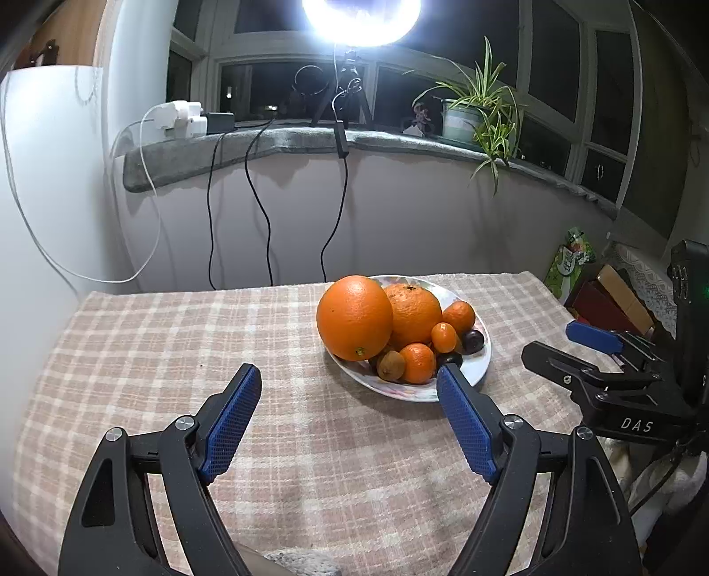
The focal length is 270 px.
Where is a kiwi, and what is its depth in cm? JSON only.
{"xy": [390, 367], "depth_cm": 22.1}
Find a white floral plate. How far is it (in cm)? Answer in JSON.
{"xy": [473, 368], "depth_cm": 23.6}
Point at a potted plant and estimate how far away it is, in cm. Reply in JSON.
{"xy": [488, 125], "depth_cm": 38.3}
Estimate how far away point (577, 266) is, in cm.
61.7
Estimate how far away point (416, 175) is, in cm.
48.7
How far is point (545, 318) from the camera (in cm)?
35.0
